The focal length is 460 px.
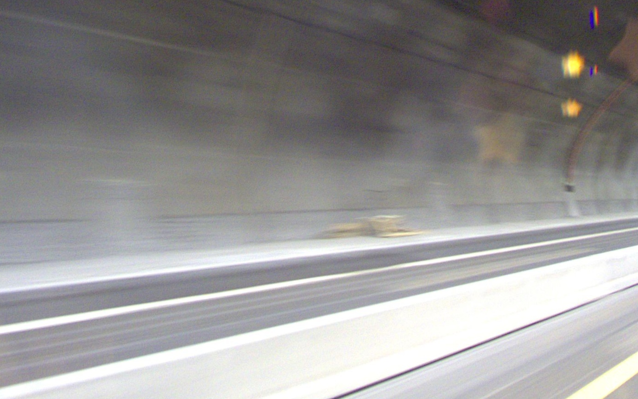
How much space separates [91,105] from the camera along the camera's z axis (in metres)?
8.88

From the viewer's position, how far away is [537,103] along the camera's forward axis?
1706 cm

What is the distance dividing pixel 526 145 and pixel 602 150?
296 inches

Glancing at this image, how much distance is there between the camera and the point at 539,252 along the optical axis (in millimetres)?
10066

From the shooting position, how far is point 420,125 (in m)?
14.1

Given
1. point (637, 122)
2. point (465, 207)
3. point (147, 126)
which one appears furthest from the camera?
point (637, 122)

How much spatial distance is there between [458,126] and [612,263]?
9.70m

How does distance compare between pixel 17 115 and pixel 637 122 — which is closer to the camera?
pixel 17 115

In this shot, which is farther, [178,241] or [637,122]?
[637,122]

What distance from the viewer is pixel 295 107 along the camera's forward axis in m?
11.4

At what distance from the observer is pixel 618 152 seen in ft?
78.5

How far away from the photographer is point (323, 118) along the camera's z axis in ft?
39.2

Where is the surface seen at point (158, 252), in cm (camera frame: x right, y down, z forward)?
(-317, 100, 939)

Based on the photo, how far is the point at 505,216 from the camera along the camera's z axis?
56.9 ft

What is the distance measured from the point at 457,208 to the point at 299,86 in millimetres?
7564

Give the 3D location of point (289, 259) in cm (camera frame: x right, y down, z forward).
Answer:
(-57, 115, 929)

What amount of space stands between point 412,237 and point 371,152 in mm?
2744

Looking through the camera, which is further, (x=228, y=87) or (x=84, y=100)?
(x=228, y=87)

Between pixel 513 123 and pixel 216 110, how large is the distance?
11885 mm

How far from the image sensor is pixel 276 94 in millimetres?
10943

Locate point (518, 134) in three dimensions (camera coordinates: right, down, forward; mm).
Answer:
(7937, -2472, 17560)

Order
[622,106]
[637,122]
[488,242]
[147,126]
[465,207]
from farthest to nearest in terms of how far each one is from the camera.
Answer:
[637,122], [622,106], [465,207], [488,242], [147,126]

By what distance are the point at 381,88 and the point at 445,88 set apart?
2.58 metres
